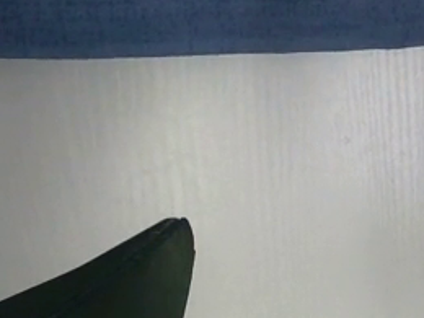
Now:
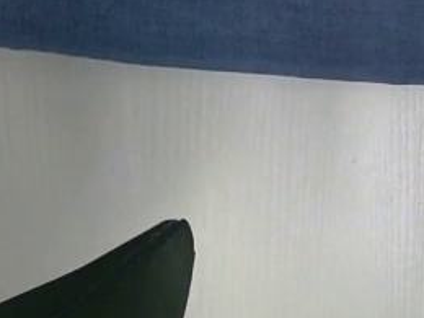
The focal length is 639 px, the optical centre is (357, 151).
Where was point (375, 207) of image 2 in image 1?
[375, 192]
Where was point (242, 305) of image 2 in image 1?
[230, 315]
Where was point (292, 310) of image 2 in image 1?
[288, 313]
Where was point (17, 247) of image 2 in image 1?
out of view
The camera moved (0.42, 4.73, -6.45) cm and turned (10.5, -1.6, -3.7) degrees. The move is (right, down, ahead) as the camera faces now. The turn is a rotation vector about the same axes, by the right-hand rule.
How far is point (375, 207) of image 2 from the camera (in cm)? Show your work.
In image 1: (375, 192)
Lens distortion: small
With the camera's turn undone = (375, 192) rotated by (-10.5, 1.6, 3.7) degrees = (387, 314)
Shift in y = 314 - 207 = 107 px
Pixels from centre = 314 - 151 = 163 px
Depth = (focal length * move down - pixels from centre * move ahead) / shift = (639 * 4.73 - 163 * (-6.45)) / 107 = (3022.47 - (-1051.35)) / 107 = 4073.82 / 107 = 38.1 cm
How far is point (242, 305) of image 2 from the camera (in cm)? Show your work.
In image 1: (230, 315)
Lens distortion: small
With the camera's turn undone = (230, 315) rotated by (-10.5, 1.6, 3.7) degrees = (226, 437)
Shift in y = 437 - 305 = 132 px
Pixels from centre = 437 - 151 = 286 px
Depth = (focal length * move down - pixels from centre * move ahead) / shift = (639 * 4.73 - 286 * (-6.45)) / 132 = (3022.47 - (-1844.7)) / 132 = 4867.17 / 132 = 36.9 cm
